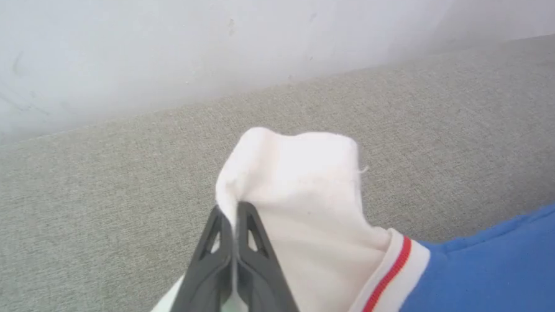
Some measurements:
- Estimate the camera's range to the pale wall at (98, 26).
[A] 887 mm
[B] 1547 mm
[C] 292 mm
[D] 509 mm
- C
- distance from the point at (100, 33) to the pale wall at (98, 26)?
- 8 mm.
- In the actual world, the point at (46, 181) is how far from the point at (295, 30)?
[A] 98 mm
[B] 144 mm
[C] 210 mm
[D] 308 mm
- D
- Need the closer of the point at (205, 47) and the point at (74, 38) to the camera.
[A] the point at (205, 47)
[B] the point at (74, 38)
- B
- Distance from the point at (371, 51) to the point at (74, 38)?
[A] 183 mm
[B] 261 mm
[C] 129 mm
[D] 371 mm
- D
